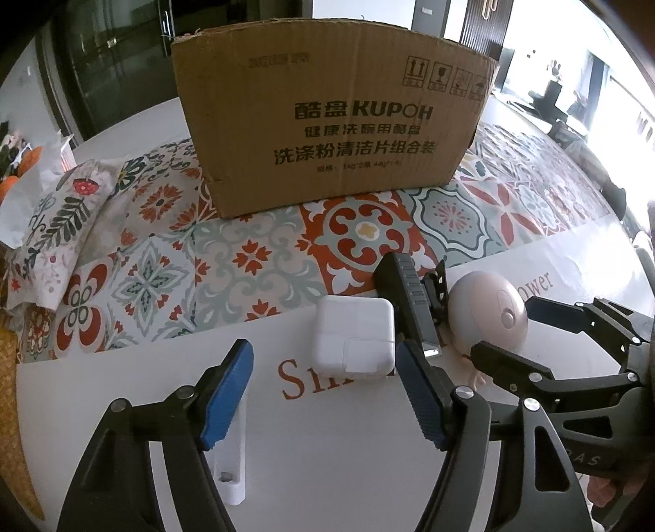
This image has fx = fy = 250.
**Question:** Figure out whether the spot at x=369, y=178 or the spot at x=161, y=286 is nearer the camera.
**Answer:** the spot at x=161, y=286

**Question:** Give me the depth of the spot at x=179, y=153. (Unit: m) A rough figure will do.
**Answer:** roughly 0.26 meters

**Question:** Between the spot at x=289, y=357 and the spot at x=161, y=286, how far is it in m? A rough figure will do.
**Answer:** roughly 0.11 meters

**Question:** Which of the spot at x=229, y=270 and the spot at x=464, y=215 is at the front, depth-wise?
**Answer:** the spot at x=229, y=270

